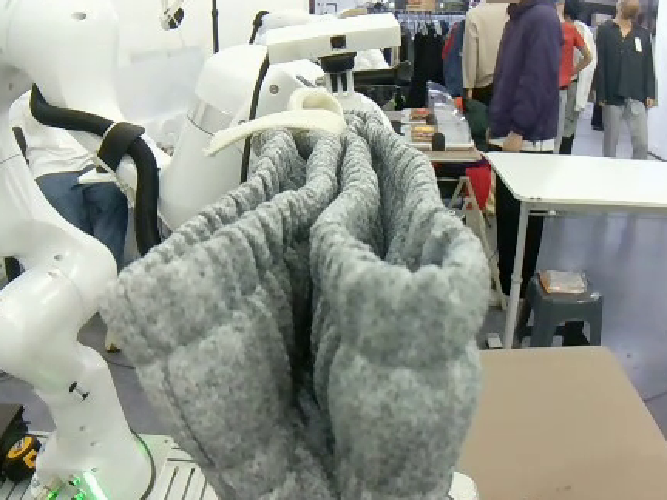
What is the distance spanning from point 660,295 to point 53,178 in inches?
130.06

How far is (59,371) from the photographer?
651 mm

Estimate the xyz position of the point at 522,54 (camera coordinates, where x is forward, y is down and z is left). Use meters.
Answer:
(2.184, -0.840, -0.782)

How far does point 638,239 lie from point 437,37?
2022 millimetres

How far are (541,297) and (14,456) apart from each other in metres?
1.765

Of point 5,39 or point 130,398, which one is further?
point 130,398

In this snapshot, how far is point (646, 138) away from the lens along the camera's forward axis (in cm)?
395.7

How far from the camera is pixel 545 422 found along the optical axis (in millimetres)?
707

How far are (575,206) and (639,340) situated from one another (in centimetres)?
113.2

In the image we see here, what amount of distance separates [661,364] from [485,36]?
2406mm

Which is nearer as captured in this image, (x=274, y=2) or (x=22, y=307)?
(x=22, y=307)

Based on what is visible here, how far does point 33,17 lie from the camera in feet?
1.705

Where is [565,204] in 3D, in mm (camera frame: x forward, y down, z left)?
(1631, -148, -716)

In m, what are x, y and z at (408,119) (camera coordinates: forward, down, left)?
(2.709, -0.649, -0.362)

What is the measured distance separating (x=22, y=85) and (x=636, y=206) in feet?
5.534

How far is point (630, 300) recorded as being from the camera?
270.0cm

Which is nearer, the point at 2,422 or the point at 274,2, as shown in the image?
the point at 2,422

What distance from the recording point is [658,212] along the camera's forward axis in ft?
5.301

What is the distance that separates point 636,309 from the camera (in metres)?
2.607

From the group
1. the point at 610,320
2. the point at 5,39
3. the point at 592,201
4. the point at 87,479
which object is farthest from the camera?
the point at 610,320

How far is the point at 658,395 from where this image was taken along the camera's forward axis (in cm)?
193.9

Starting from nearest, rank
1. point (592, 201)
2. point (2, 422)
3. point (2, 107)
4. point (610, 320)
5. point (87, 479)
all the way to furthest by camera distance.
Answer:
1. point (2, 107)
2. point (87, 479)
3. point (2, 422)
4. point (592, 201)
5. point (610, 320)

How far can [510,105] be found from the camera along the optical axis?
7.534 ft
